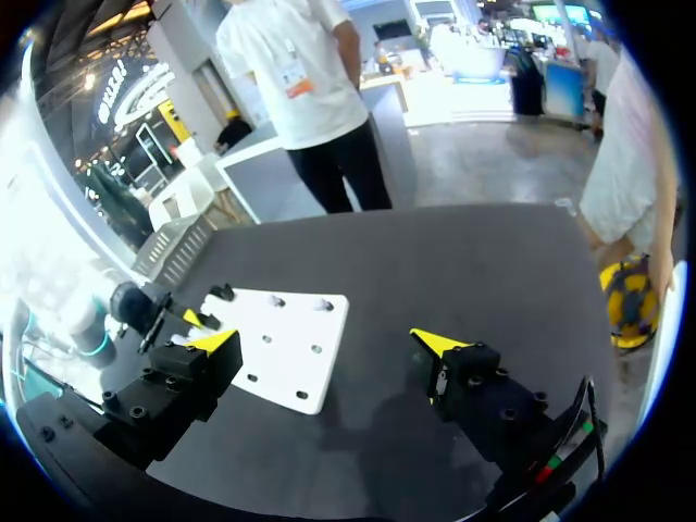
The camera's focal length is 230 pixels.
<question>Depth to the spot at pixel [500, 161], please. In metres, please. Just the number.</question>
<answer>1.395</answer>
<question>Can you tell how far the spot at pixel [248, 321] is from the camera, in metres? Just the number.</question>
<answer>0.338</answer>
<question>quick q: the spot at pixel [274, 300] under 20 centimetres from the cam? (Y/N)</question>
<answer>N</answer>
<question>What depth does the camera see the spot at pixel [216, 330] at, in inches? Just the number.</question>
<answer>13.5</answer>
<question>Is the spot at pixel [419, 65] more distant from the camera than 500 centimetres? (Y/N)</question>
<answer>N</answer>
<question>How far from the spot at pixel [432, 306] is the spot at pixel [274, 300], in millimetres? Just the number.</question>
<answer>227</answer>
